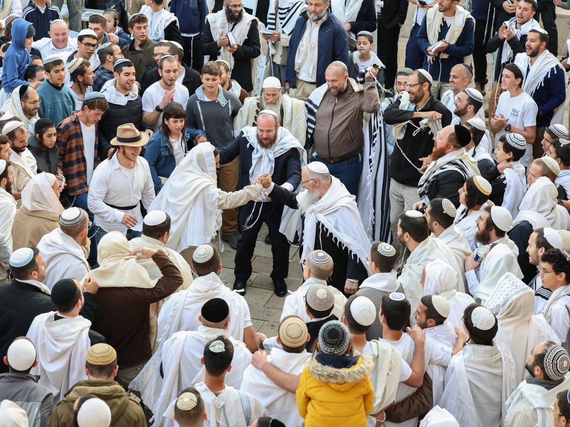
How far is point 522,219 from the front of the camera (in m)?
6.30

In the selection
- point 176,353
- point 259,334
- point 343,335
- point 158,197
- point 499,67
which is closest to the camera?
point 343,335

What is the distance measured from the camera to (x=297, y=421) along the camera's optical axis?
417 cm

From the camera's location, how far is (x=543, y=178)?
21.5 feet

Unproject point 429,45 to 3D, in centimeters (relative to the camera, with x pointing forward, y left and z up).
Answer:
(991, -201, 234)

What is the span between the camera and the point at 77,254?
17.2 feet

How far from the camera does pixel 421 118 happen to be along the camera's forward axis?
7.47 m

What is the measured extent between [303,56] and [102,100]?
10.6 ft

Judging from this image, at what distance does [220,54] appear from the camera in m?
9.95

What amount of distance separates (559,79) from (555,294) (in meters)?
4.62

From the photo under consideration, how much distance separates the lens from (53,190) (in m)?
5.87

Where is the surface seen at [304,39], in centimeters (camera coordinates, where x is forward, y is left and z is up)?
(939, -26, 230)

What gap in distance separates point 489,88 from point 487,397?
8.69 metres

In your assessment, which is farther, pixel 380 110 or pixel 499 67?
pixel 499 67

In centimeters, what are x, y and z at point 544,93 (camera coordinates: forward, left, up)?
(885, -322, 149)

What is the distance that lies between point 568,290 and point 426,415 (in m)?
1.61

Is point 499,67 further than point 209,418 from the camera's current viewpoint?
Yes

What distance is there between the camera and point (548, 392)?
3.90 meters

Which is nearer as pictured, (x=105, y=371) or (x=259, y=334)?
(x=105, y=371)

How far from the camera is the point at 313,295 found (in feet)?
14.8

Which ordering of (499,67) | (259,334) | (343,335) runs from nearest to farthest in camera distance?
(343,335), (259,334), (499,67)

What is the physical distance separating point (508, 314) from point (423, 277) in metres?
0.79

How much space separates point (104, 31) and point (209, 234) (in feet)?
13.3
